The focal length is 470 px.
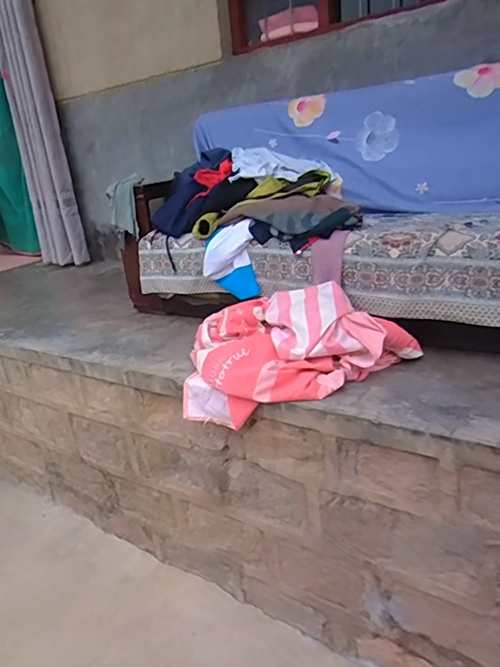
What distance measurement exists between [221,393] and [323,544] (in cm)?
49.1

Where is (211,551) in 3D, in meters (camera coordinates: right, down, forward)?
(-0.130, 0.725, 1.587)

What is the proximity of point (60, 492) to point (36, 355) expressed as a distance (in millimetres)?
719

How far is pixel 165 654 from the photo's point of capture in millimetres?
1447

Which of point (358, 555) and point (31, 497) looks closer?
point (358, 555)

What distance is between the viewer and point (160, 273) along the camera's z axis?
1.74 metres

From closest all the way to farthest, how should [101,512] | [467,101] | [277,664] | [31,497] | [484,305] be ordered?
[484,305] < [277,664] < [467,101] < [101,512] < [31,497]

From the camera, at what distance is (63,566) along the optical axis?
5.837 feet

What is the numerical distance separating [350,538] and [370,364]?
0.45 m

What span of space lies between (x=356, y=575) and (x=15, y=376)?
1.45 meters

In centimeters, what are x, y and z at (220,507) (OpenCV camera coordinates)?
(-9.2, 53.1, 145.6)

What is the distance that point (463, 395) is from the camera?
112.4 cm

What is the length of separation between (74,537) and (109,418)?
2.361 feet

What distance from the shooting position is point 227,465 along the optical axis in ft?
4.54

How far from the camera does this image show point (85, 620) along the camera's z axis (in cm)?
157.8

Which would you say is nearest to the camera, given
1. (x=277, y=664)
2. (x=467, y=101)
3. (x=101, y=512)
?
(x=277, y=664)

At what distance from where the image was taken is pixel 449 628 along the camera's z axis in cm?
118.1

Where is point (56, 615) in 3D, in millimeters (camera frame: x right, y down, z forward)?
(-660, 958, 1604)

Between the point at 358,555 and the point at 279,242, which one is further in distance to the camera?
the point at 279,242

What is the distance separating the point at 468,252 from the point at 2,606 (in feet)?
6.21

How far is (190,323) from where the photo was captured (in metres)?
1.85

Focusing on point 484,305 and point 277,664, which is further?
point 277,664

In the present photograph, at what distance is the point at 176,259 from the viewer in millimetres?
1692
